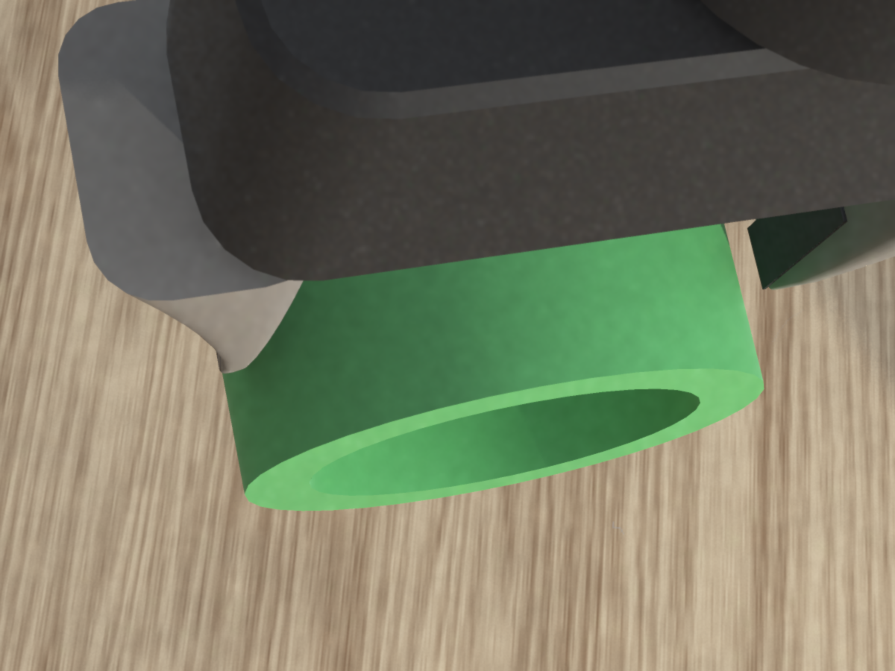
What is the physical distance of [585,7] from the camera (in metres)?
0.203

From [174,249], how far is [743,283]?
543mm

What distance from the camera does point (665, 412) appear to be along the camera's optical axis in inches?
15.90

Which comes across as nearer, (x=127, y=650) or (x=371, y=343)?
(x=371, y=343)

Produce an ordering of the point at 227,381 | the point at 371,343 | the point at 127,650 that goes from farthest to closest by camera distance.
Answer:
the point at 127,650 → the point at 227,381 → the point at 371,343

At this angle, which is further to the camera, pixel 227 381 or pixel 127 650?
pixel 127 650

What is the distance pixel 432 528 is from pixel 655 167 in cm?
50.0

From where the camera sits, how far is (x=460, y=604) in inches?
28.06

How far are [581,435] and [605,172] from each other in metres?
0.194

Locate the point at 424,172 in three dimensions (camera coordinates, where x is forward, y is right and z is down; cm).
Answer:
(21.6, -0.3, -1.7)

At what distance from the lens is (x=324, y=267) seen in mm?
244

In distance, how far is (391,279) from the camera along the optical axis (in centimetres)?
34.3

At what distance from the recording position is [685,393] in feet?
1.295

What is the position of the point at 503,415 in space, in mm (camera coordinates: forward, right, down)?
(425, 12, 17)

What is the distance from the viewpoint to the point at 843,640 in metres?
0.722

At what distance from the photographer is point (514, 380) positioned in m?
0.337

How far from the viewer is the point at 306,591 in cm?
70.9

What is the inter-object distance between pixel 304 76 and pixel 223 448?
540 millimetres

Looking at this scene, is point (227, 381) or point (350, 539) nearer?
point (227, 381)

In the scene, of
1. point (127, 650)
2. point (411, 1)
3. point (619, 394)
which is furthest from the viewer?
point (127, 650)

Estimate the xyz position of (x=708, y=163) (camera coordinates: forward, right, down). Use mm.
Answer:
(235, 30, -20)

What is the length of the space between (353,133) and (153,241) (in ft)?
0.200

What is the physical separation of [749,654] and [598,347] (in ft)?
1.313
